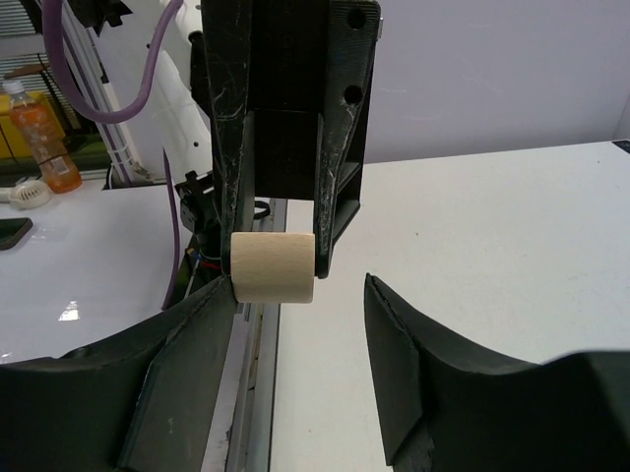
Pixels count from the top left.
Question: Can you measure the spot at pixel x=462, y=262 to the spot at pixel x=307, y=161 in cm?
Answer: 40.1cm.

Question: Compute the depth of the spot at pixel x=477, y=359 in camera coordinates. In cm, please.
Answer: 7.1cm.

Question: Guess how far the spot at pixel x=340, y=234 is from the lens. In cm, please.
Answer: 18.8cm.

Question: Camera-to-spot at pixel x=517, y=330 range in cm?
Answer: 44.3cm.

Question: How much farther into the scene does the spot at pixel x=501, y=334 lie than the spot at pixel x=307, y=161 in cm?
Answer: 22.9cm.

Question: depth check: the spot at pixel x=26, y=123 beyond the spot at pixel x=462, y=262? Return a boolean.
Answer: True

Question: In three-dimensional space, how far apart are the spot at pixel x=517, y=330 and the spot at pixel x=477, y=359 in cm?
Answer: 43.2cm.

